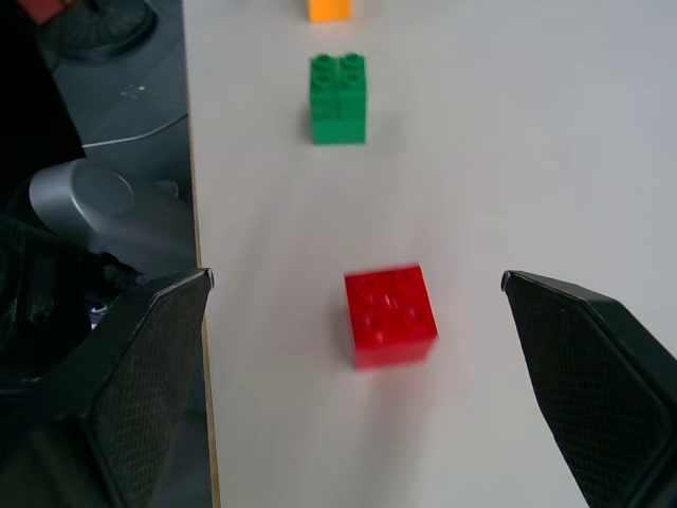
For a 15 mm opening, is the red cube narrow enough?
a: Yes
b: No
b
